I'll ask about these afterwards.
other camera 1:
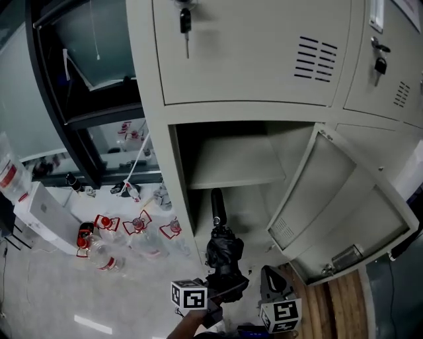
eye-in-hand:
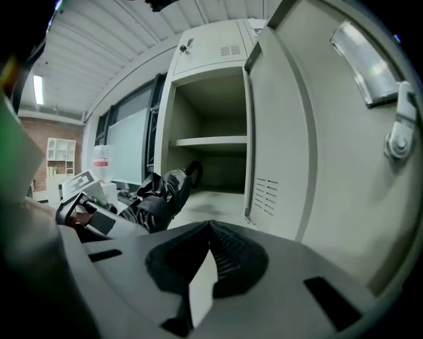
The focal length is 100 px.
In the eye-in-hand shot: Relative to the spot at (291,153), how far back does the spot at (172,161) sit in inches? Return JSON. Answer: {"estimate_in": 8.5}
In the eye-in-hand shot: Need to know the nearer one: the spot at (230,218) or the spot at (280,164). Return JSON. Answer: {"estimate": "spot at (280,164)"}
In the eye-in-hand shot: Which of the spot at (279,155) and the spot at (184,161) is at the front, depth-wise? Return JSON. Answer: {"estimate": "spot at (279,155)"}
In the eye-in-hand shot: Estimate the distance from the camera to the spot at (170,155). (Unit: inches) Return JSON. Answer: {"estimate_in": 12.3}
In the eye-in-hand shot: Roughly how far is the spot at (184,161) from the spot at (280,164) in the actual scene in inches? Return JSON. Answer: {"estimate_in": 13.4}
